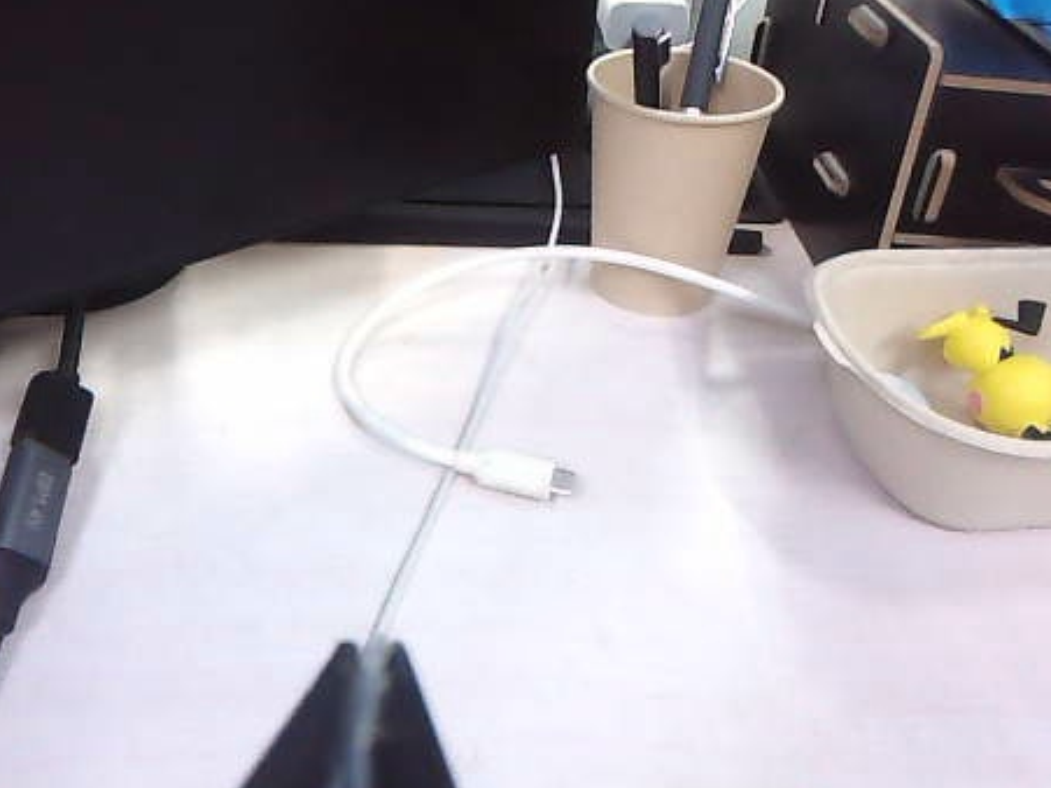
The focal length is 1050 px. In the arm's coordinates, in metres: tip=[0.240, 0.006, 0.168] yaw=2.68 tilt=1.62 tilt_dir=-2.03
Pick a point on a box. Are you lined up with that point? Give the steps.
Box: pixel (928, 129)
Where the gripper would land if lowered vertically: below the image
Gap right in the image ≈ 0.174 m
Gap up in the image ≈ 0.297 m
Image right, in the arm's axes = (cos(yaw), sin(yaw)) = (cos(2.68), sin(2.68)) = (-0.895, 0.445)
Image up, in the arm's axes = (-sin(yaw), cos(yaw)) = (-0.445, -0.895)
Move = gap right · image right + gap up · image up = 0.174 · (-0.895, 0.445) + 0.297 · (-0.445, -0.895) = (-0.288, -0.188) m
Goal = tip + move = (0.240, 0.006) + (-0.288, -0.188) = (-0.048, -0.182) m
Distance to move = √((-0.288)² + (-0.188)²) = 0.344 m
Lined up (within 0.02 m)? 0.344 ≥ 0.02, so no
